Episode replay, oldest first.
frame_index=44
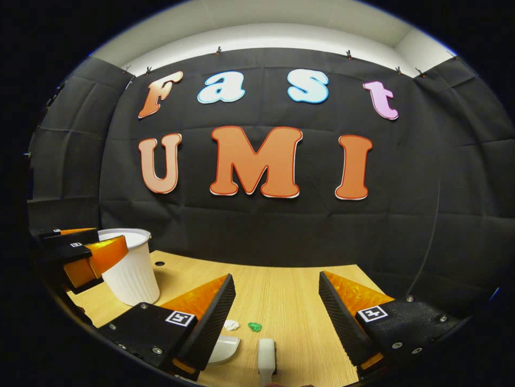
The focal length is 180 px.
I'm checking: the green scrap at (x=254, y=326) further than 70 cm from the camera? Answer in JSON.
{"result": false}
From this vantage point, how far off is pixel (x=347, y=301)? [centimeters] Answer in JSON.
{"result_cm": 8.0}
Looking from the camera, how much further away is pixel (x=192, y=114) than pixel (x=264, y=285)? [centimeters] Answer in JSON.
{"result_cm": 12.8}
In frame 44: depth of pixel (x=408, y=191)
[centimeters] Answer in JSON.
{"result_cm": 59.0}
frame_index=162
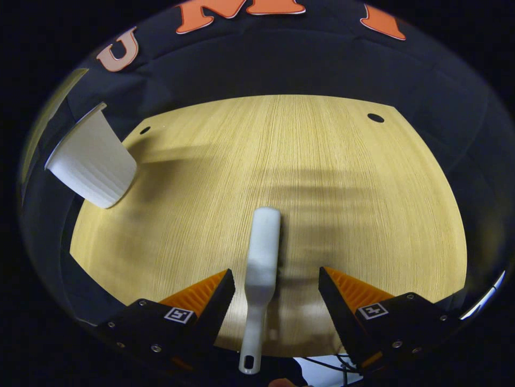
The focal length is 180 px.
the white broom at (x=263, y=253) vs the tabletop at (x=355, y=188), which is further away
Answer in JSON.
{"result": "tabletop"}
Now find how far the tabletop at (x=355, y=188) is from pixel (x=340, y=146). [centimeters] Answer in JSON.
{"result_cm": 11.8}
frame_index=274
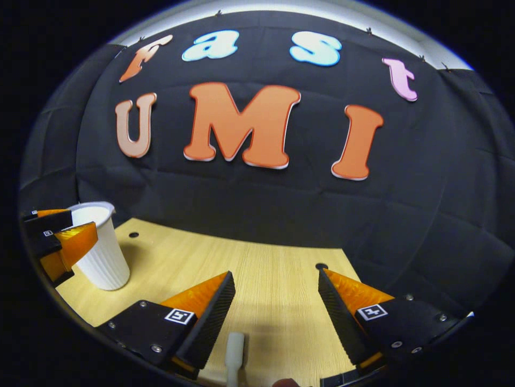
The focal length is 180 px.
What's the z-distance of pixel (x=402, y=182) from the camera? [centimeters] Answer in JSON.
{"result_cm": 47.8}
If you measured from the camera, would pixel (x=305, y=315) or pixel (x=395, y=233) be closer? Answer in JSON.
{"result": "pixel (x=305, y=315)"}
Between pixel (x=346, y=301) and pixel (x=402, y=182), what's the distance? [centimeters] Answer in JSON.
{"result_cm": 64.0}
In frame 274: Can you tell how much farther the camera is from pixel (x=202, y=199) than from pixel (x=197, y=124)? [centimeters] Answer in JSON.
{"result_cm": 11.1}
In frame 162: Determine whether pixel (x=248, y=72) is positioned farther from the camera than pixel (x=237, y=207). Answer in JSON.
{"result": true}
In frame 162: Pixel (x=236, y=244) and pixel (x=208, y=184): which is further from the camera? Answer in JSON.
{"result": "pixel (x=208, y=184)"}
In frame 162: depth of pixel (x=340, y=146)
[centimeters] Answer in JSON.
{"result_cm": 31.2}
